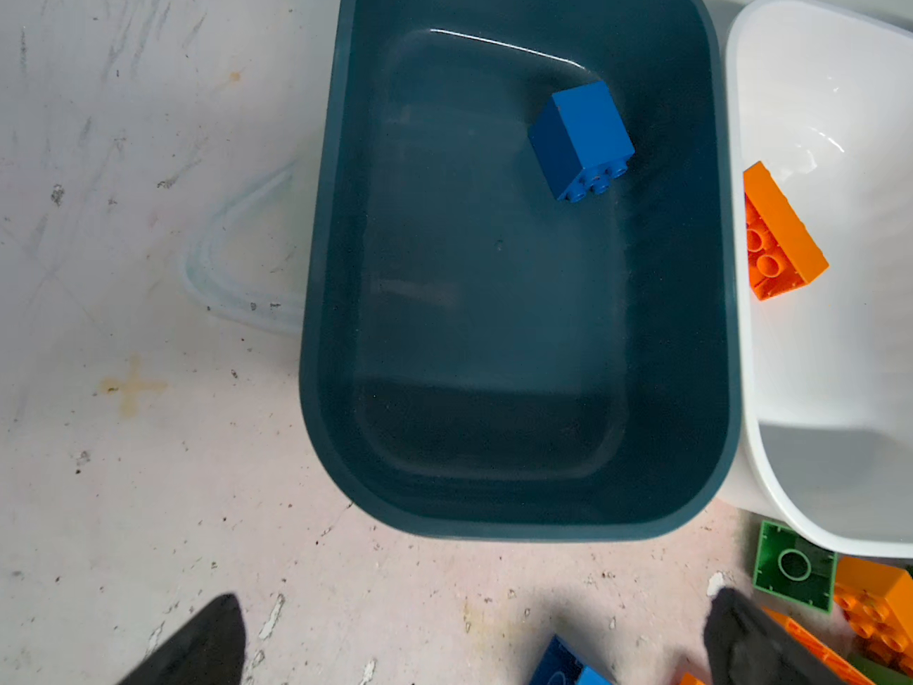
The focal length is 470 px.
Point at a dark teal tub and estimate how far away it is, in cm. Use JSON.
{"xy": [521, 365], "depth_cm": 23.3}
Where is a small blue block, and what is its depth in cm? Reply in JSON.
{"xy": [577, 136], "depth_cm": 22.8}
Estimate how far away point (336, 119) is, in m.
0.166
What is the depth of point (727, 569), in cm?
24.4
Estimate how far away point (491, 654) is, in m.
0.211
